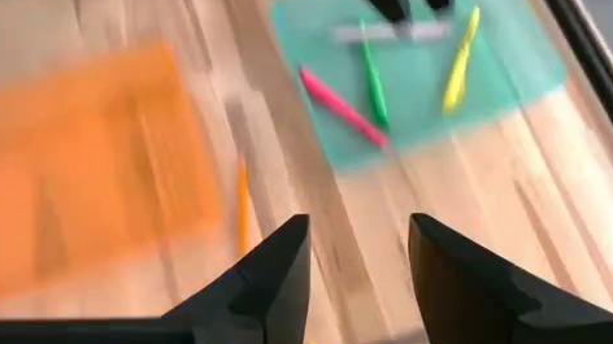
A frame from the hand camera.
distance between the spot at pixel (291, 257) and the spot at pixel (427, 277) (cm): 3.2
distance from the spot at pixel (355, 116) to the spot at pixel (153, 188) (cm): 22.3
the spot at pixel (427, 277)/the spot at pixel (579, 173) farther from lens: spot at pixel (579, 173)
the spot at pixel (291, 257) camera range (cm): 7.9
sensor-to-spot at pixel (570, 125) distance (cm): 46.2
